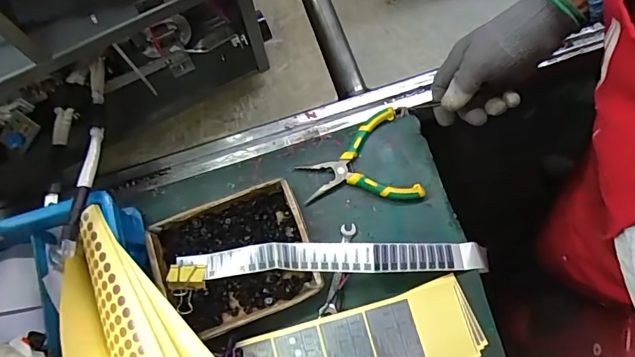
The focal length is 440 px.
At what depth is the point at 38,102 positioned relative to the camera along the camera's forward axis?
1.766ft

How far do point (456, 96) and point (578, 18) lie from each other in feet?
0.400

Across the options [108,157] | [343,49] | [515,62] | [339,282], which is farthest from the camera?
[343,49]

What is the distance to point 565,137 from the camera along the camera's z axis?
110.4cm

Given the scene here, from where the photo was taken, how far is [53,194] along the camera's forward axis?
47.9 cm

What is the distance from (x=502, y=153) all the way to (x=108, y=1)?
99.2 cm

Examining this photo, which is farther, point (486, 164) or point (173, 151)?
point (486, 164)

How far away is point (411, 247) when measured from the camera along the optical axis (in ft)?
1.610

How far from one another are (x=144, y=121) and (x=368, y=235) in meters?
0.335

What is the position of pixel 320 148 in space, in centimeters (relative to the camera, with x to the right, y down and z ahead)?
(0.4, -3.8, 55.8)

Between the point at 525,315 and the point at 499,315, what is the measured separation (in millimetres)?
66

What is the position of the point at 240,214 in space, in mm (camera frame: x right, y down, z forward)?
(-93, 43, 528)

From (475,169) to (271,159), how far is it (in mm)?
753

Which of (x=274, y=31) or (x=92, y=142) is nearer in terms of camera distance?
(x=92, y=142)

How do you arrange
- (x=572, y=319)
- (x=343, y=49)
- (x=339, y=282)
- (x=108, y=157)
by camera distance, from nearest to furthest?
1. (x=339, y=282)
2. (x=108, y=157)
3. (x=343, y=49)
4. (x=572, y=319)

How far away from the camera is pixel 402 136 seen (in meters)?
0.552

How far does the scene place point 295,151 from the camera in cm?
56.4

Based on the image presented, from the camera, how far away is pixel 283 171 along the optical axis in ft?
1.833

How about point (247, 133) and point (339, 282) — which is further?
point (247, 133)

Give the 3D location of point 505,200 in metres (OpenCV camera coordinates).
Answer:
(0.499, 0.058, 1.161)

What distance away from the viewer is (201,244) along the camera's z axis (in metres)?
0.525

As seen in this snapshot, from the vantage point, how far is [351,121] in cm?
59.7

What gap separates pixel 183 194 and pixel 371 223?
238 millimetres
